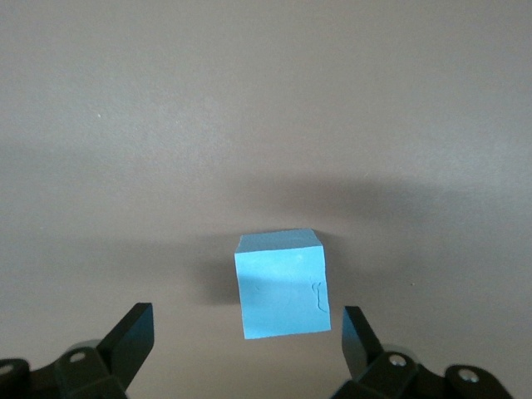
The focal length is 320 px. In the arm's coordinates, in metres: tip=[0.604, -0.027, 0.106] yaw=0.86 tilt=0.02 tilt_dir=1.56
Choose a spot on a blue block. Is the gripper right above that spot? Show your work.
Blue block: at (279, 263)
Going straight down, the gripper lands at: (251, 294)
Error right in the image ≈ 0.018 m
Error up in the image ≈ 0.018 m
Image right, in the arm's axes = (cos(yaw), sin(yaw)) = (cos(0.86), sin(0.86)) = (0.652, 0.758)
Image up, in the arm's axes = (-sin(yaw), cos(yaw)) = (-0.758, 0.652)
Move = error right × image right + error up × image up = 0.018 × (0.652, 0.758) + 0.018 × (-0.758, 0.652) = (-0.002, 0.025) m
Goal = tip + move = (0.604, -0.027) + (-0.002, 0.025) = (0.602, -0.002) m
Length of the move = √((-0.002)² + 0.025²) = 0.025 m
Lined up (within 0.02 m)? 0.025 ≥ 0.02, so no
